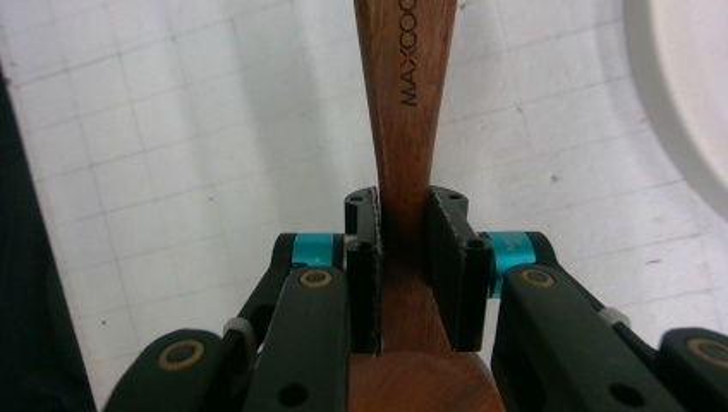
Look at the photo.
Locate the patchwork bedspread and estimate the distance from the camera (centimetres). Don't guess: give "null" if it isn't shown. null
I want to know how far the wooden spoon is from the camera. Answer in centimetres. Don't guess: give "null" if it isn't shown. 7.9 centimeters
